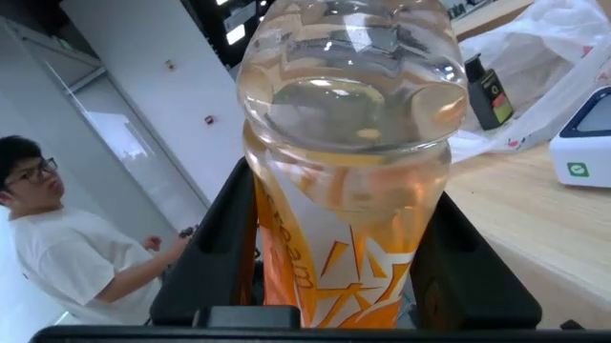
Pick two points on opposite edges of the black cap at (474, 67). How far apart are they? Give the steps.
Physical span ≈ 4.0 cm
Endpoints: (471, 57), (478, 80)
Apparent span = √((478 - 471)² + (80 - 57)²) = 24 px
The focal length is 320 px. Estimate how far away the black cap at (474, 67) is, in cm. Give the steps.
Depth = focal length × physical span / apparent span = 320 × 4.0 / 24 = 53.3 cm
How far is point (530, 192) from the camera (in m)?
0.356
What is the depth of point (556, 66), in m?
0.547
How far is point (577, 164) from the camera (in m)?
0.289
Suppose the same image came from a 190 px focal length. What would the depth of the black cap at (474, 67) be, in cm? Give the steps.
Depth = focal length × physical span / apparent span = 190 × 4.0 / 24 = 31.7 cm
